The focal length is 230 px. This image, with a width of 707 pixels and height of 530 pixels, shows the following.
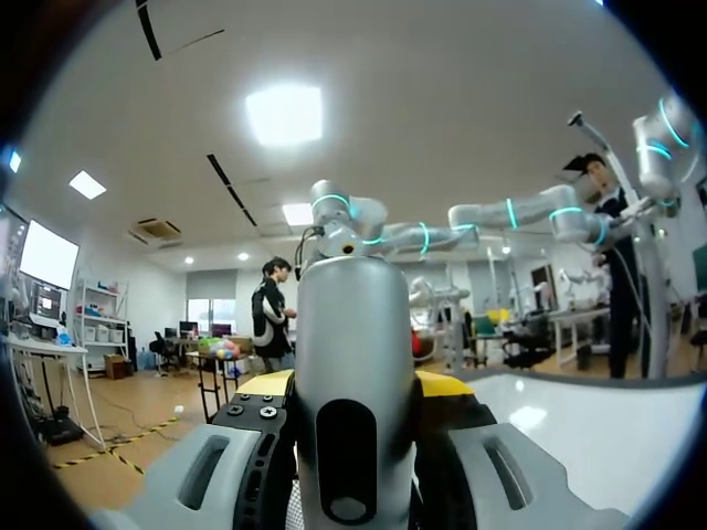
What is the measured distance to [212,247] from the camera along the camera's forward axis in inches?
151.53

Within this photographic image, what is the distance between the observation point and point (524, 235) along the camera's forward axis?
4.464 metres

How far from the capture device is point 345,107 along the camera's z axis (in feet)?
5.323

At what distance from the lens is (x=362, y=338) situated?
0.082 metres

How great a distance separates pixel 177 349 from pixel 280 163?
3.792 metres

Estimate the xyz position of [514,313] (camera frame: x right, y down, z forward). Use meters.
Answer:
(3.395, 0.878, 4.270)

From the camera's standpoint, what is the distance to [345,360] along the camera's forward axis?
7.9 cm

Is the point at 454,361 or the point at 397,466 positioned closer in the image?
the point at 397,466

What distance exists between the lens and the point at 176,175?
1889 millimetres

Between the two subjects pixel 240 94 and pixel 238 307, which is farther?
pixel 238 307

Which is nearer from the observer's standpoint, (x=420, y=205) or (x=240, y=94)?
(x=240, y=94)

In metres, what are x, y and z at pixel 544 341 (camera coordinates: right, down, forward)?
(2.097, 0.781, 1.958)

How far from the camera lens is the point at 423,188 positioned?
2903 mm

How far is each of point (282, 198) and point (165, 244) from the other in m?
2.852

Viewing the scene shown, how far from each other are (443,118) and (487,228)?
1675 millimetres

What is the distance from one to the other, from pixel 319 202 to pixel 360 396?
0.540 metres

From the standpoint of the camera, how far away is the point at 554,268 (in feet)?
13.098

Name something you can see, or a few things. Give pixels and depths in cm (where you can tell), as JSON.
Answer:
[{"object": "white wall", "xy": [133, 297]}, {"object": "plain pale ceiling", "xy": [463, 120], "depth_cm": 173.9}]
